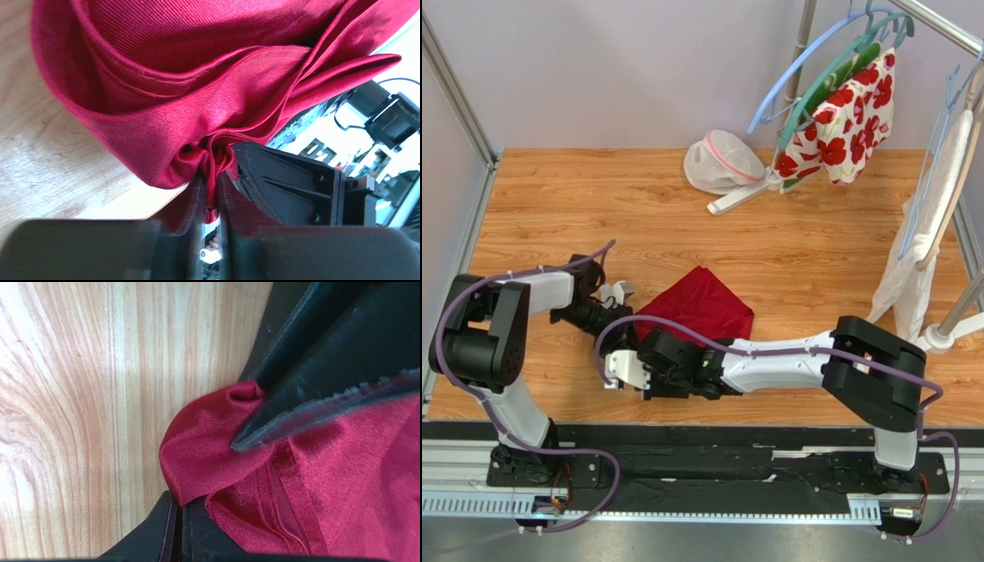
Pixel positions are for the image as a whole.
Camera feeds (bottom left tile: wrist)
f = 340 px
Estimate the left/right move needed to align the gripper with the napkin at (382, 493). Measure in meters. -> right 0.110 meters
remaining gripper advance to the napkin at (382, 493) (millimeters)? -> 18 millimeters
